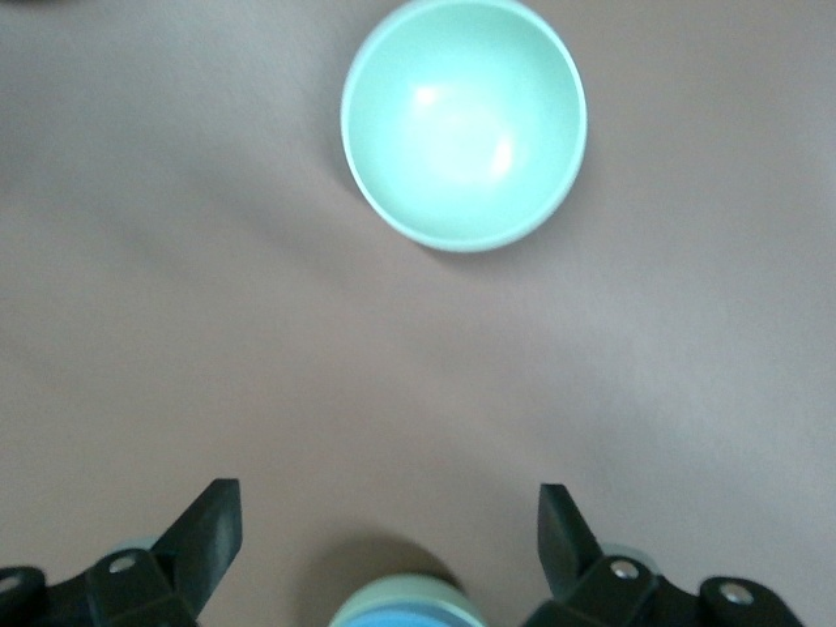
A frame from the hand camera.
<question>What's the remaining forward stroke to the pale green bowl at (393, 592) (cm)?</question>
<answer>18.5 cm.</answer>
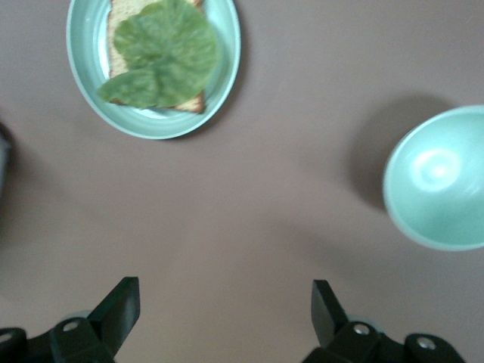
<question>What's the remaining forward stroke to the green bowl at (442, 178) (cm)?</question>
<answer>15.1 cm.</answer>
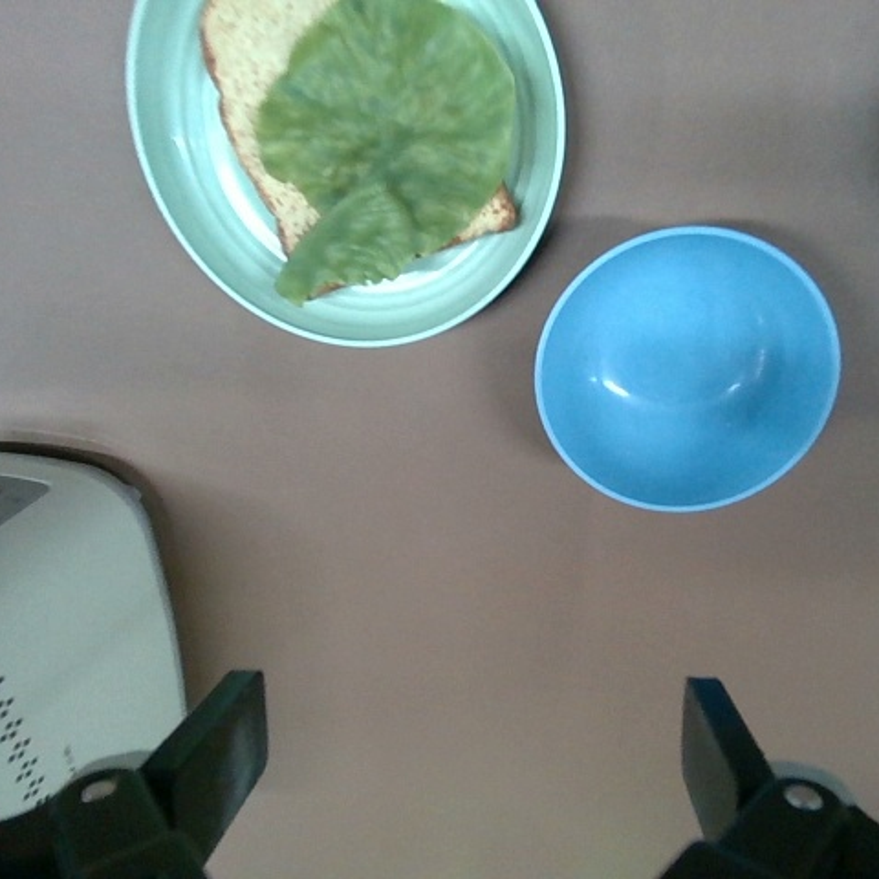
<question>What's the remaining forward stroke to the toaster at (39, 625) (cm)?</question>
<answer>17.9 cm.</answer>
